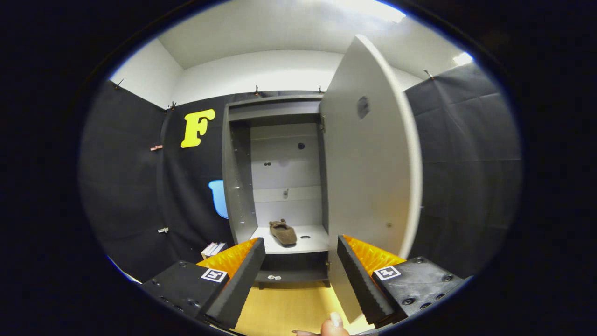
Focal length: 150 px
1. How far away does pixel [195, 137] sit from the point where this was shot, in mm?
approx. 798 mm
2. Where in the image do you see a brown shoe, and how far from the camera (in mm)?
[283, 232], 522 mm
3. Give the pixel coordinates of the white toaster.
The camera can't see the white toaster from here.
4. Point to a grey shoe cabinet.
[239, 187]
